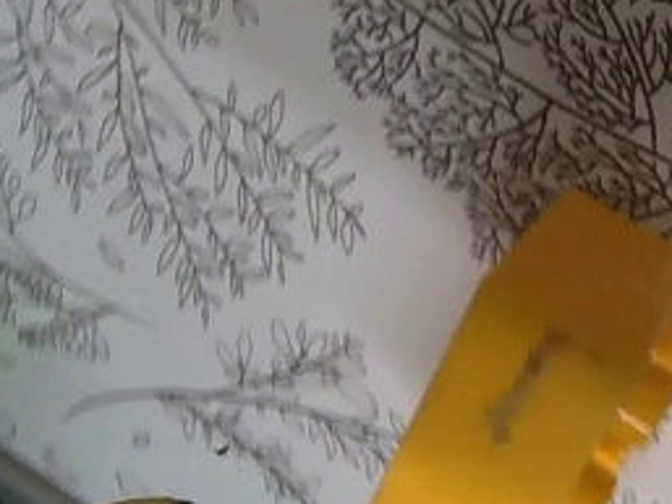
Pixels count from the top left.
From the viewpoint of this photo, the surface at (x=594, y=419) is 10.6 centimeters away.
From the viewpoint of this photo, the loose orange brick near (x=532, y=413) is 10.9 centimeters away.
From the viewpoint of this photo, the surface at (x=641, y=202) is 12.6 centimeters away.
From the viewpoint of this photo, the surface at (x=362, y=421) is 16.2 centimeters away.
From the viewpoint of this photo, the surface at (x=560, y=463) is 10.9 centimeters away.
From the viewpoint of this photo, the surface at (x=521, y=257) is 11.2 centimeters away.
